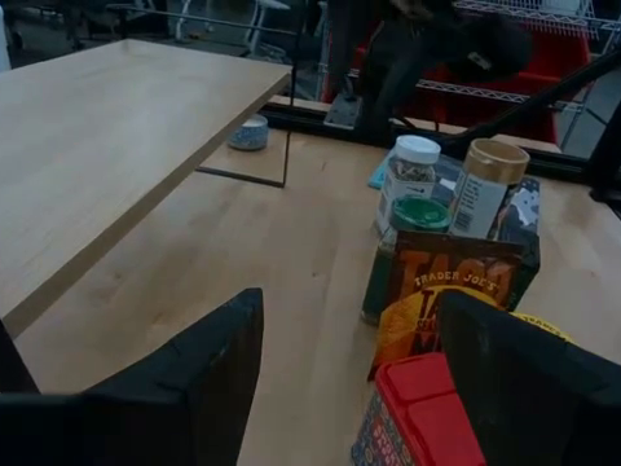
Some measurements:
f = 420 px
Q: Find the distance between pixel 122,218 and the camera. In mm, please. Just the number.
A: 191
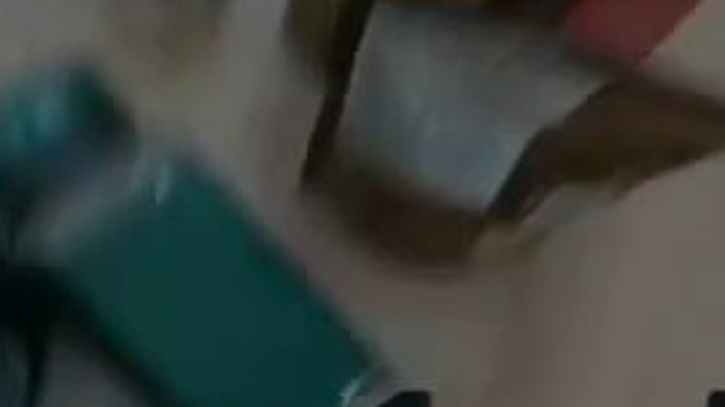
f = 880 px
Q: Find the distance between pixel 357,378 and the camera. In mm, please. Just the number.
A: 185
